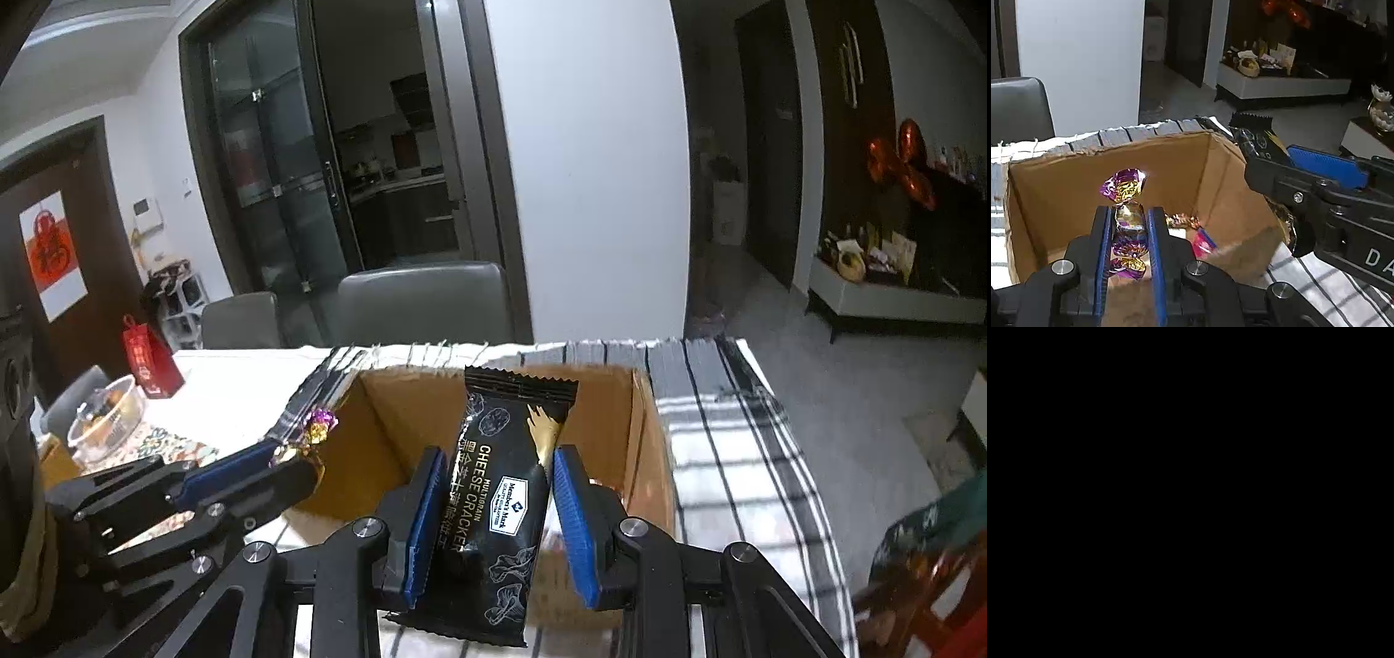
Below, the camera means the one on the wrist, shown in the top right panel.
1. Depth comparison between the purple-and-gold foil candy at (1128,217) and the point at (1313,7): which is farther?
point at (1313,7)
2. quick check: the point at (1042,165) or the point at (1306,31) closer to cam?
point at (1042,165)
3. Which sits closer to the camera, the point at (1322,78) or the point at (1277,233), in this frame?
point at (1277,233)
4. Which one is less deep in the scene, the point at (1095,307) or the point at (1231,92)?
point at (1095,307)
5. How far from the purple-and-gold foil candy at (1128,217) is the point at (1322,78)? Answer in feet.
10.5
